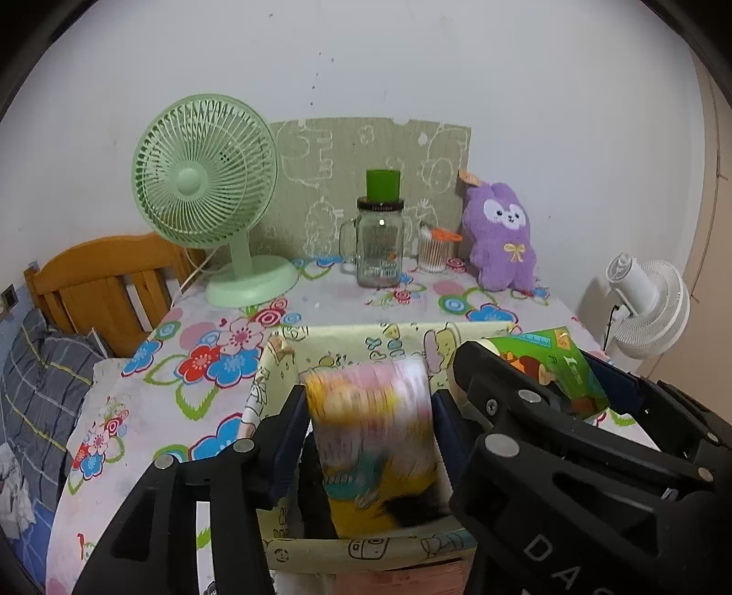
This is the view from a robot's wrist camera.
**Question:** Determine whether the spot at x=557, y=210 or the spot at x=263, y=205 is closer to the camera.
**Answer:** The spot at x=263, y=205.

**Question:** what is distance of the spot at x=449, y=227 to the camera
(Unit: millimeters)
**Answer:** Around 545 mm.

**Question:** What distance separates the spot at x=293, y=316 from the spot at x=263, y=205 in millimeters?
**Answer:** Around 160 mm.

**Question:** Can you tell how far the spot at x=199, y=411 is from the camera in millimeters?
**Answer:** Around 246 mm.

**Question:** Kindly provide the distance between the spot at x=557, y=210 and the spot at x=199, y=411. (Unit: millimeters)
**Answer:** Around 762 mm.

